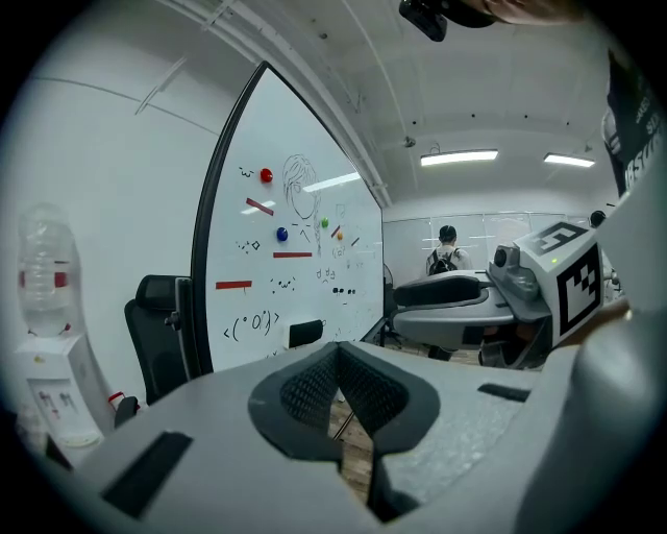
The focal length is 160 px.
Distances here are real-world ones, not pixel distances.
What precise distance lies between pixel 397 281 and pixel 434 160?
2271 mm

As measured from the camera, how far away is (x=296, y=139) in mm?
359

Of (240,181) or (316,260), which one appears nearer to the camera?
(240,181)

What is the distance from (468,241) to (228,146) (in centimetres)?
355.9

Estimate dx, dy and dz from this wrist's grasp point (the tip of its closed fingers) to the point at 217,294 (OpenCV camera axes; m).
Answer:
(-0.186, -0.010, 0.096)

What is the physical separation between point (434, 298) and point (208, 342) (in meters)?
0.317

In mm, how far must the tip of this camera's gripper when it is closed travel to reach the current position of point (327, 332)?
399

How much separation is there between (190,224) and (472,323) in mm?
333

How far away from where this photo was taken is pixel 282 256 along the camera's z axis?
13.01 inches

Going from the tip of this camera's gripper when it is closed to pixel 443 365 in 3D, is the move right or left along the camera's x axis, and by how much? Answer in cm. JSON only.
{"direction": "right", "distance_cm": 4.2}

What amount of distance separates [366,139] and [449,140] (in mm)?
1416

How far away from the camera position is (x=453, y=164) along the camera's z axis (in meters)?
2.336

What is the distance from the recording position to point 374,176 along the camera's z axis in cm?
222.6

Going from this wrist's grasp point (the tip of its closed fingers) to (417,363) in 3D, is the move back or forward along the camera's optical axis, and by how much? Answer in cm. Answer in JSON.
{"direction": "back", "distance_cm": 4.7}

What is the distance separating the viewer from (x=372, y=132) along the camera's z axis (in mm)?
1995

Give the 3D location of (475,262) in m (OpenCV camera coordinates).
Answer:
(2.646, -0.068, 2.367)

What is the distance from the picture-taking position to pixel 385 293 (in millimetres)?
1237

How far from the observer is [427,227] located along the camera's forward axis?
2876 mm

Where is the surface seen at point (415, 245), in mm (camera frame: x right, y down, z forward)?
(1642, -413, 2976)

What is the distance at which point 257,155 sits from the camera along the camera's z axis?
261 mm

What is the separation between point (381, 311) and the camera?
3.749 ft

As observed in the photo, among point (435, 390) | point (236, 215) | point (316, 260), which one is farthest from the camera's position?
point (316, 260)

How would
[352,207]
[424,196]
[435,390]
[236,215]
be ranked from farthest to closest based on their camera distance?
1. [424,196]
2. [352,207]
3. [236,215]
4. [435,390]

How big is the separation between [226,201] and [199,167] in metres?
0.074

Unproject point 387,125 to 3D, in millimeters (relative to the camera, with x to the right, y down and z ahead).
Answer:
(796, -2116, 1842)

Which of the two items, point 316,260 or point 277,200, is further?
point 316,260

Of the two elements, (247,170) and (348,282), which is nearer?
(247,170)
